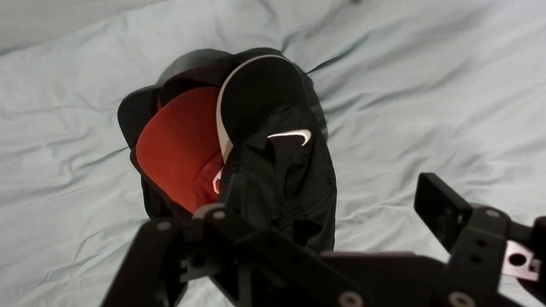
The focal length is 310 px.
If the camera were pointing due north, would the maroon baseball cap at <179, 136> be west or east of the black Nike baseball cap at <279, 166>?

west

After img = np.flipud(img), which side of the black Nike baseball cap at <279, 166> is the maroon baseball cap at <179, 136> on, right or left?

left

